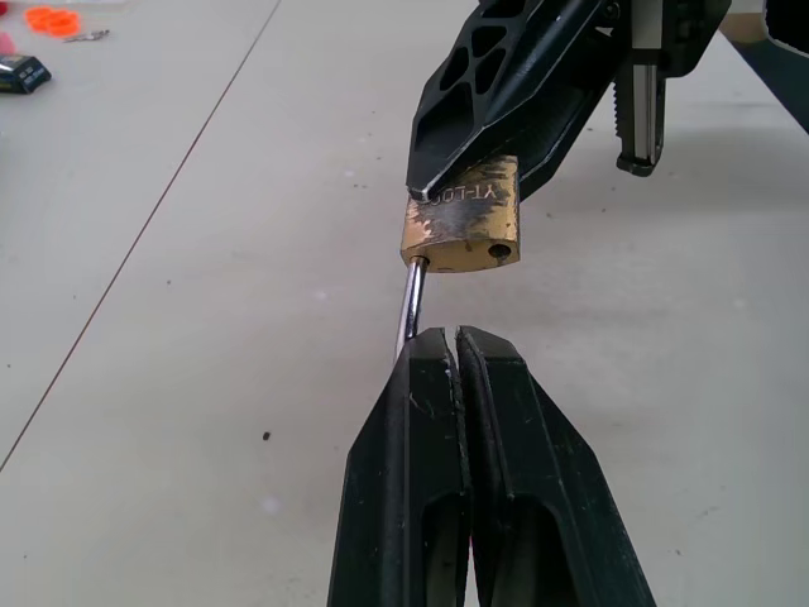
Quick one: is the brass padlock seen at column 464, row 228 under 0.45 inches wide? Answer yes or no.
No.

From the camera, how far is the brass padlock seen at column 464, row 228 in inches? Leave out the unit.
3.9

i need the depth for the silvery shackle seen at column 407, row 304
Report lengths in inches. Leave out the unit.
4.2

